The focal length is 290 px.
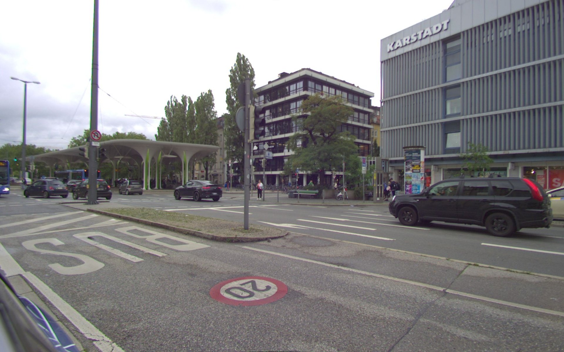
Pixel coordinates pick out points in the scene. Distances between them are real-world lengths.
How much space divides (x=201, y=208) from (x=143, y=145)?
95.2 feet

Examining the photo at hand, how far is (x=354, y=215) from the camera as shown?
13.4 metres

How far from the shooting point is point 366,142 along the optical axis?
216 ft

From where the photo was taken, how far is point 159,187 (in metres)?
49.7

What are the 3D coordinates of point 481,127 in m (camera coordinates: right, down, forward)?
(21.07, -4.77, 30.34)

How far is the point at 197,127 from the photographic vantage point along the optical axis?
7605cm

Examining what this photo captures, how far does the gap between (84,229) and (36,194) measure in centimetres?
2038

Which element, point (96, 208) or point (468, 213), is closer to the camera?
point (468, 213)

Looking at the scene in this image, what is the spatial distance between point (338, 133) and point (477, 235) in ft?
64.9

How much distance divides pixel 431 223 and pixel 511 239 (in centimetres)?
222

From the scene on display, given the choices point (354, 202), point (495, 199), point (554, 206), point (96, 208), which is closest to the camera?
point (554, 206)

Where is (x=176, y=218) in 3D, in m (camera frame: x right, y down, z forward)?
(-3.43, 1.43, 9.93)

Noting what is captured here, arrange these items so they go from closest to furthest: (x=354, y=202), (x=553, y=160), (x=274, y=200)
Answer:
(x=354, y=202) → (x=274, y=200) → (x=553, y=160)

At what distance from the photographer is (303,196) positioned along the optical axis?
1043 inches

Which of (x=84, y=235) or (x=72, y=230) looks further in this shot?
(x=72, y=230)

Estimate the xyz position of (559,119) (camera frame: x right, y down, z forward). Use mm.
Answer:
(24676, -4757, 25645)

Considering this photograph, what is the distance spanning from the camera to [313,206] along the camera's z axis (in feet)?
61.3

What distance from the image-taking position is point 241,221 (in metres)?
10.5

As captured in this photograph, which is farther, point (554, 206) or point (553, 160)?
point (553, 160)

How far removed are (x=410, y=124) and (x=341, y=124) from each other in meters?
16.4

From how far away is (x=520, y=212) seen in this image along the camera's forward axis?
26.7 ft

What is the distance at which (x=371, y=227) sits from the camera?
967 centimetres

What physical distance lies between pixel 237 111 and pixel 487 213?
7641mm
